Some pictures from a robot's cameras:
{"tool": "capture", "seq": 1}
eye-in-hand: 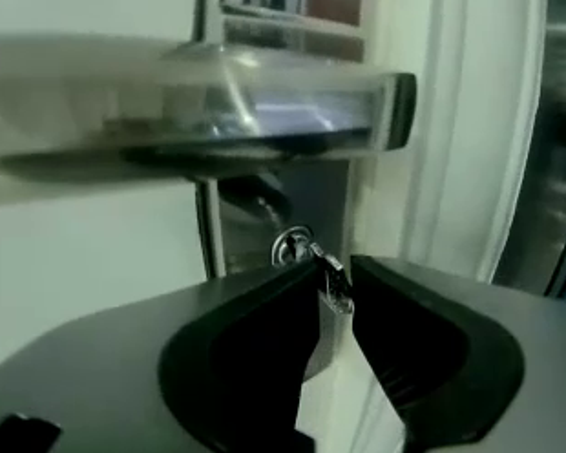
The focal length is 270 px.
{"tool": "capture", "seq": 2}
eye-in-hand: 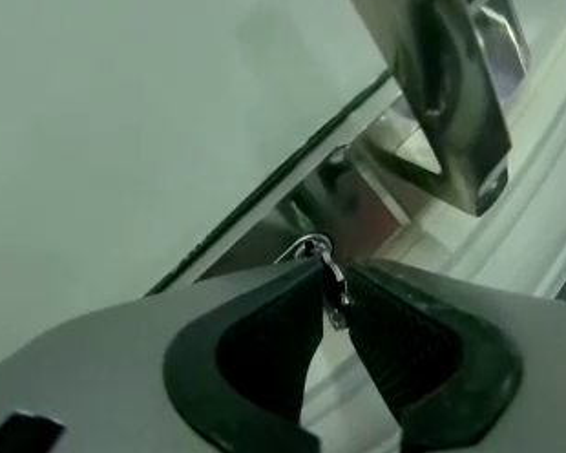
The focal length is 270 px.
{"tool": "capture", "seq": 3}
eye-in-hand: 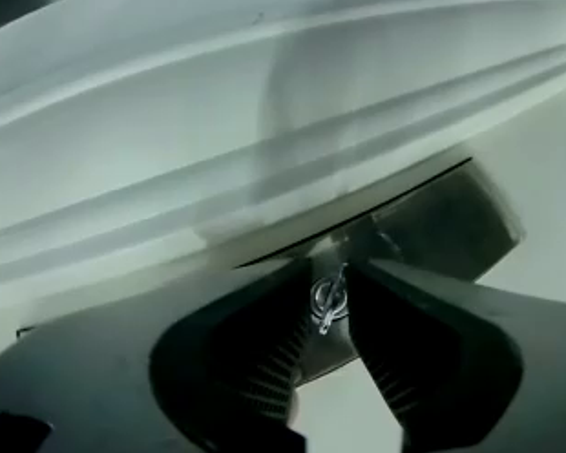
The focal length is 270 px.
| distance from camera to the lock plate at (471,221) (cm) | 15.4 |
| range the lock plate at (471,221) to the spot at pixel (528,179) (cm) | 6.6 |
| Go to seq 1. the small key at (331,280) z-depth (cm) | 11.3 |
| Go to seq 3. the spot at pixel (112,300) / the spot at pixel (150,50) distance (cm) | 14.2 |
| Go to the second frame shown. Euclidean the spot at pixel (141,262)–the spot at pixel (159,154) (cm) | 4.9 |
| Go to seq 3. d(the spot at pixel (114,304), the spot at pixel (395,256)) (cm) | 15.8 |
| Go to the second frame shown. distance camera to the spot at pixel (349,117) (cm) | 10.9 |
